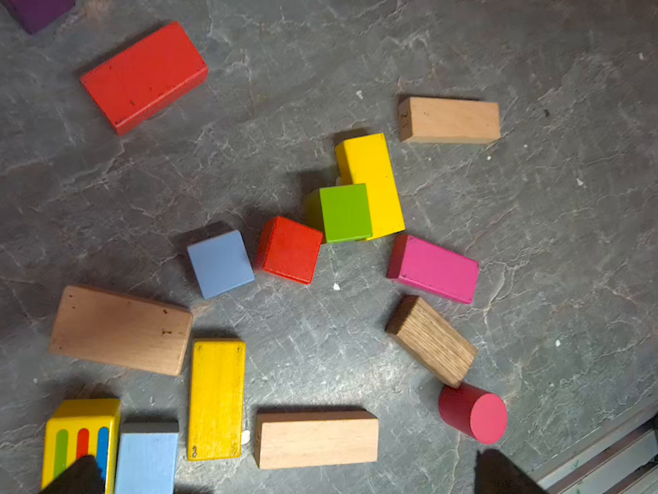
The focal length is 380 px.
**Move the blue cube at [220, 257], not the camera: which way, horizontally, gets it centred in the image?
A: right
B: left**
A: right

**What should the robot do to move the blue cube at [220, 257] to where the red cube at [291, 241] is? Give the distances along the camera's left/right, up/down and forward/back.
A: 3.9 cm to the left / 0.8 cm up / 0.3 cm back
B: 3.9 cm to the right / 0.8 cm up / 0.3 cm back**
B: 3.9 cm to the right / 0.8 cm up / 0.3 cm back

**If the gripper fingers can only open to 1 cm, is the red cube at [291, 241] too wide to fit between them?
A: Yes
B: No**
A: Yes

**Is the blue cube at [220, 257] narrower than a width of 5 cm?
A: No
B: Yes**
B: Yes

